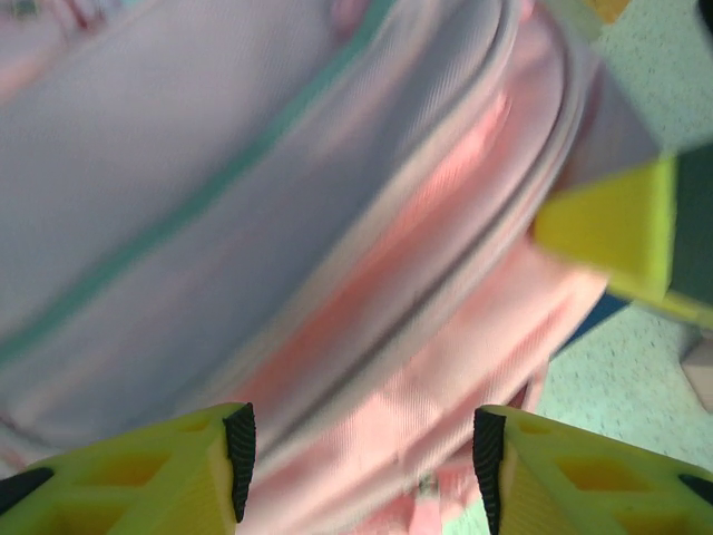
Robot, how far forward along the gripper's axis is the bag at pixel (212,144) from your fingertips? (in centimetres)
11 centimetres forward.

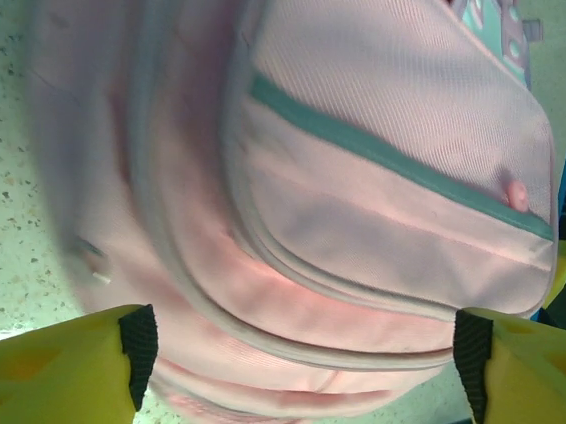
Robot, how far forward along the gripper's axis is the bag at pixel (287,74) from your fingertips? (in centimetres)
8 centimetres forward.

